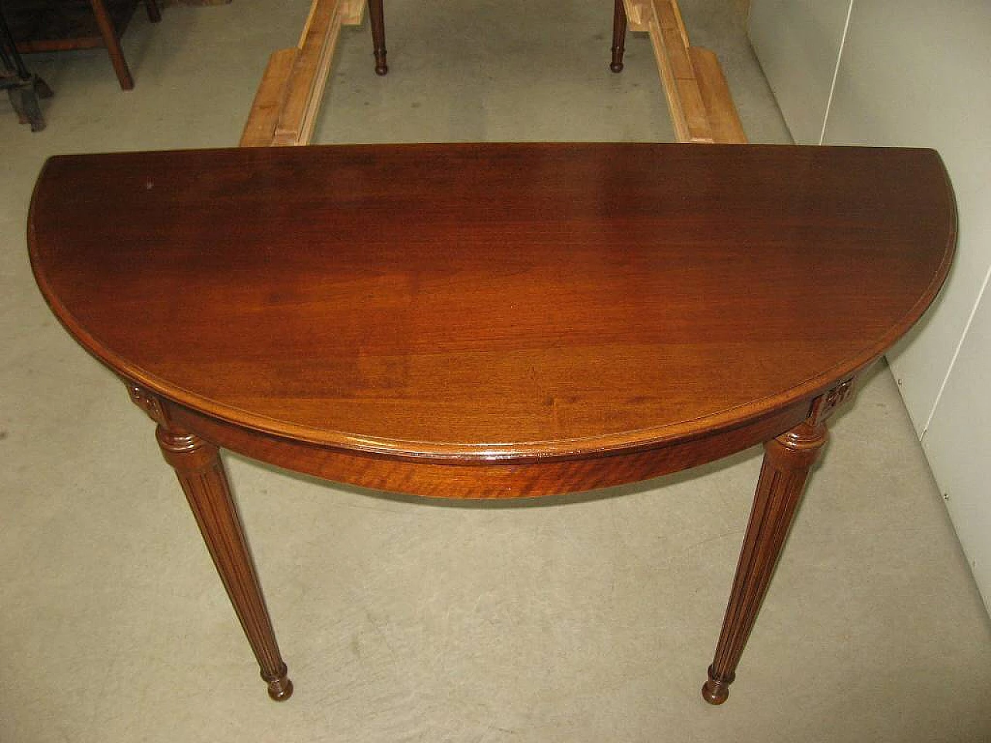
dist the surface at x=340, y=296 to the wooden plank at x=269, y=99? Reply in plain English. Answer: I get 3.5 feet.
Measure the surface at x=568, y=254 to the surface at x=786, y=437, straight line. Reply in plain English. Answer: They're about 1.3 feet apart.
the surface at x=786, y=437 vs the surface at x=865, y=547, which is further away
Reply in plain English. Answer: The surface at x=865, y=547 sits farther back.
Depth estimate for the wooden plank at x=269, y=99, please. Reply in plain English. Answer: Close to 9.5 feet.
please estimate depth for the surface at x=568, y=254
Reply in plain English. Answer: Close to 6.7 feet.
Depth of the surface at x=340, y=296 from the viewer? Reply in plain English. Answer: Depth: 6.4 feet.
